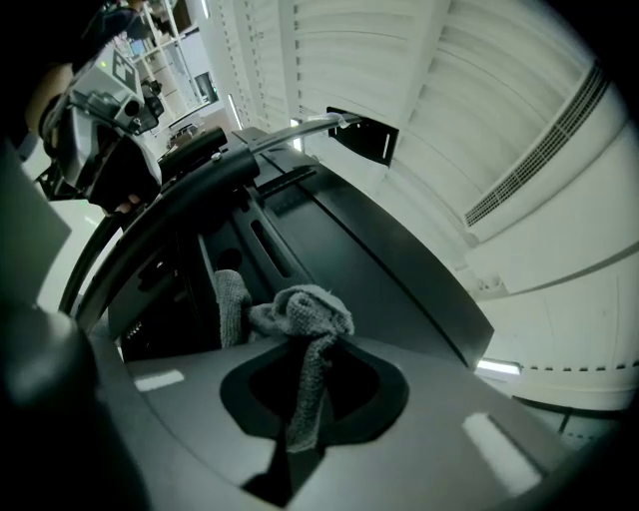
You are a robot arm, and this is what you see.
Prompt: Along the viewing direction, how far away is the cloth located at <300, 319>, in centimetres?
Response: The cloth located at <300, 319> sits about 9.1 cm away.

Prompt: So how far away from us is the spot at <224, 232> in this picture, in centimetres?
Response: It's about 16.0 cm away.

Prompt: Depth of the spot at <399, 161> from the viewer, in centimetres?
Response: Roughly 125.0 cm from the viewpoint.

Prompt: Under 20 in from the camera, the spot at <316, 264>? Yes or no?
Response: yes

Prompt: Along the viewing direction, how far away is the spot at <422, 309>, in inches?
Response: The camera is 7.9 in from the spot at <422, 309>.

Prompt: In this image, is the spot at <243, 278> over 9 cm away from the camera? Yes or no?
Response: yes

